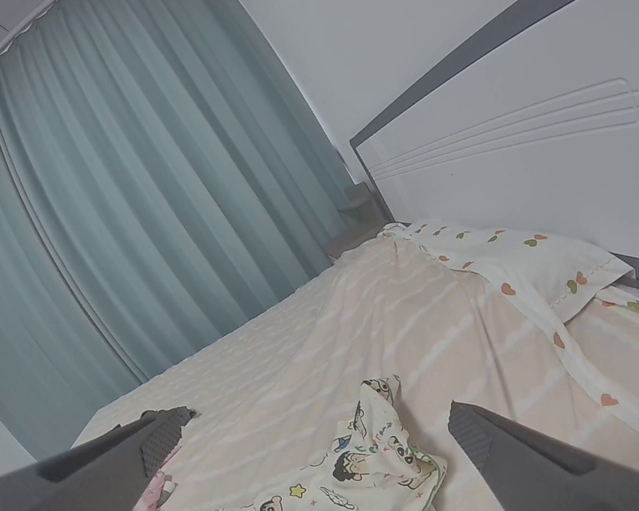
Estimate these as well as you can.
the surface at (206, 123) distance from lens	1.40 metres
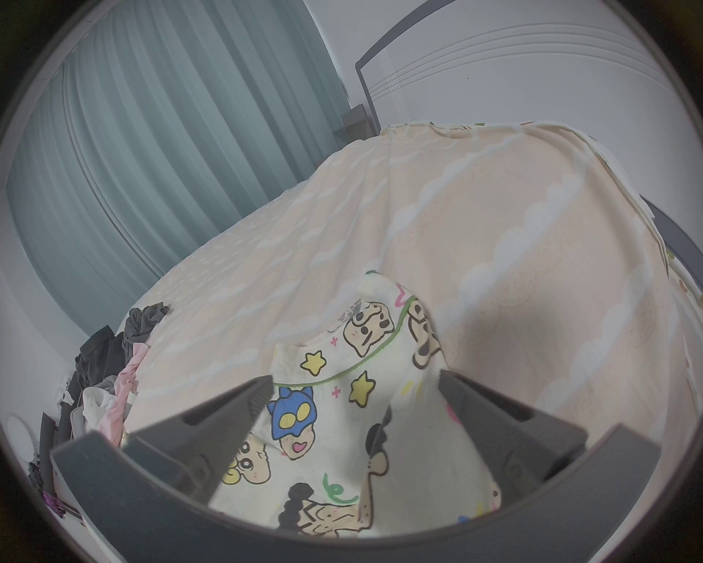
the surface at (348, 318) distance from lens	0.15 metres
